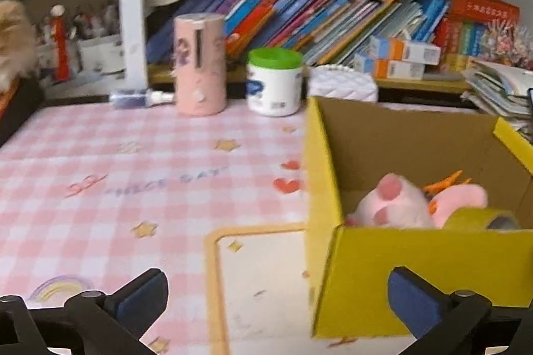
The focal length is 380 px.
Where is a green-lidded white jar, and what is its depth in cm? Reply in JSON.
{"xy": [275, 80], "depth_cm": 60.5}
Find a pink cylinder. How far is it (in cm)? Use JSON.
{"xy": [199, 63], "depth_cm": 57.7}
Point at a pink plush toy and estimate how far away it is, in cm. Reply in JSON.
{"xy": [384, 207], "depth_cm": 33.4}
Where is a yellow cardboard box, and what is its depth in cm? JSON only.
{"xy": [445, 268], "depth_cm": 24.1}
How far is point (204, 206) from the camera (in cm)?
42.4
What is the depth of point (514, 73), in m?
0.64
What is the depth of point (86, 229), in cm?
37.3
